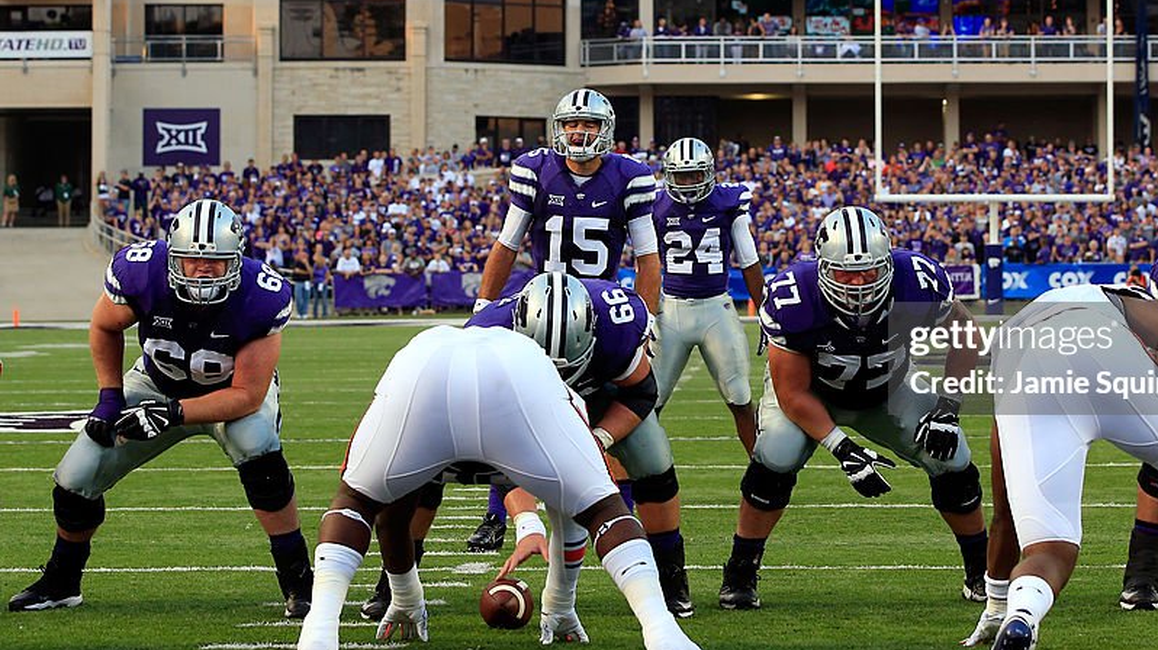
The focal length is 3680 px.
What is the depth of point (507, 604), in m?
12.95
